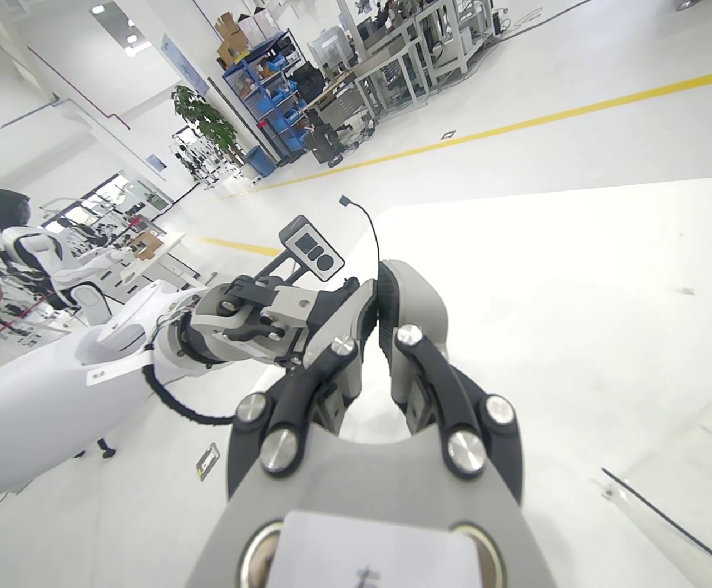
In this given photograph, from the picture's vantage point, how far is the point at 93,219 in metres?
4.545

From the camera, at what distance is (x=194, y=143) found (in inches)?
206.95

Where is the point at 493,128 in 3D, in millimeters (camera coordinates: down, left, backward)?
(-1240, -982, -2092)

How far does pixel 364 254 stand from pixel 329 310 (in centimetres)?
43.3

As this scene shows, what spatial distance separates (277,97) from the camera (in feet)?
14.072

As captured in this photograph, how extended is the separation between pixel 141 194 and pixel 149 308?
7.137m

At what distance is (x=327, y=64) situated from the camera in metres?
3.557

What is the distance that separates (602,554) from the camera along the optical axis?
0.578ft

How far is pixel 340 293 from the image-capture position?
15.6cm

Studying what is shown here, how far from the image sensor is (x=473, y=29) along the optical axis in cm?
327.7

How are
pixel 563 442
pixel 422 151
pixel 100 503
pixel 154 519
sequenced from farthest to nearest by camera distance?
1. pixel 422 151
2. pixel 100 503
3. pixel 154 519
4. pixel 563 442

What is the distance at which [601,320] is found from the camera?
0.889 feet

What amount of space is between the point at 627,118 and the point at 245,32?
5.068 m

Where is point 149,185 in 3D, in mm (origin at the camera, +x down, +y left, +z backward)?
(-1918, 4873, -5297)

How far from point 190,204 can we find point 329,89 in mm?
4227

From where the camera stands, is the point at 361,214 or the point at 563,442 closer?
the point at 563,442

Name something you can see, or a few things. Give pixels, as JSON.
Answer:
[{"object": "thin black zip tie", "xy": [371, 229]}]
